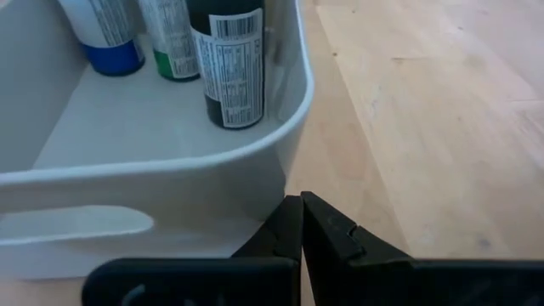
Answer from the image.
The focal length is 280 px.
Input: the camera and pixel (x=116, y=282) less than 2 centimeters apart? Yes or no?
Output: no
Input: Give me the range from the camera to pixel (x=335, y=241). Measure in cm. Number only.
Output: 6.5
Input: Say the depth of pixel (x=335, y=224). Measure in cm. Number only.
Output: 7.5
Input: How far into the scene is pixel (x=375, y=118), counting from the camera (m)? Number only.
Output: 0.184
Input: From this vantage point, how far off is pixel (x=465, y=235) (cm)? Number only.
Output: 13.1
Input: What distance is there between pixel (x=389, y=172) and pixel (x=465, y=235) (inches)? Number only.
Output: 1.8
